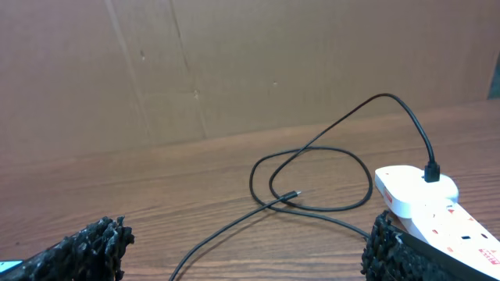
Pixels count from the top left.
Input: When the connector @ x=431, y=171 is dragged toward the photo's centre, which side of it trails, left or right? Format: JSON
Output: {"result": "right"}
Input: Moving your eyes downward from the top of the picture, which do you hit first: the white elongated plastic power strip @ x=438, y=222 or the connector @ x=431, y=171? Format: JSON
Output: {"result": "the connector"}
